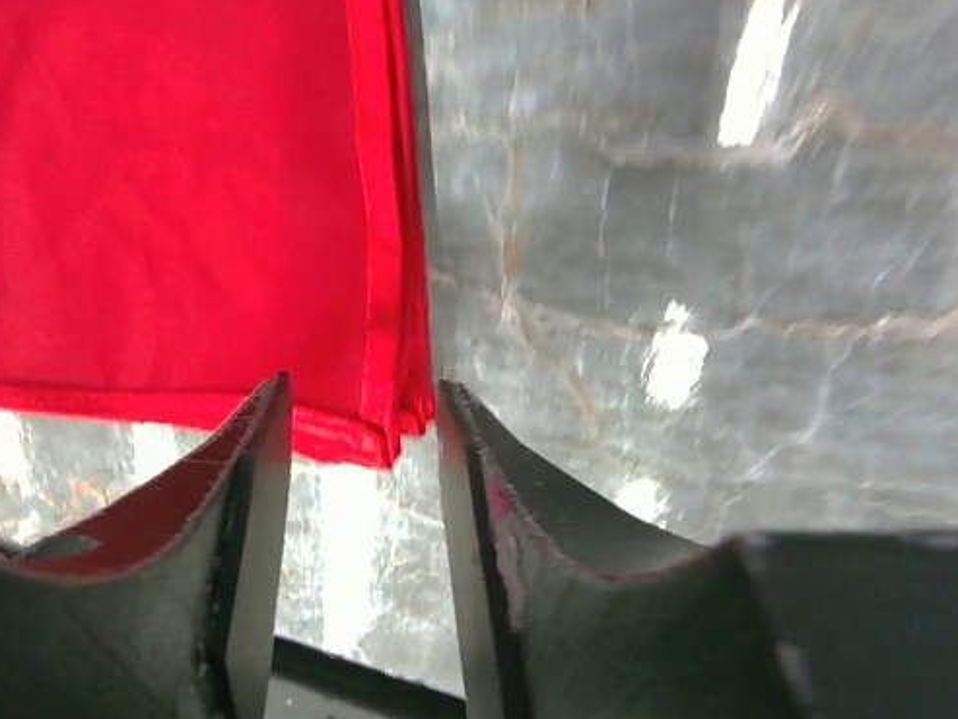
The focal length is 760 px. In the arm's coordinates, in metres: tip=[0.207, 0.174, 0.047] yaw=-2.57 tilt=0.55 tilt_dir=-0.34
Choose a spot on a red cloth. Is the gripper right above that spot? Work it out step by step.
Red cloth: at (86, 160)
Spot straight below the gripper: (409, 329)
Gap right in the image: about -0.088 m
Gap up in the image: about 0.030 m
Image right, in the arm's axes = (cos(yaw), sin(yaw)) = (cos(-2.57), sin(-2.57)) = (-0.841, -0.541)
Image up, in the arm's axes = (-sin(yaw), cos(yaw)) = (0.541, -0.841)
Move = gap right * image right + gap up * image up = -0.088 * (-0.841, -0.541) + 0.030 * (0.541, -0.841) = (0.090, 0.022) m
Goal = tip + move = (0.207, 0.174) + (0.090, 0.022) = (0.297, 0.196) m
Distance to move = sqrt(0.090^2 + 0.022^2) = 0.093 m
Lined up (within 0.02 m)? 0.093 >= 0.02, so no
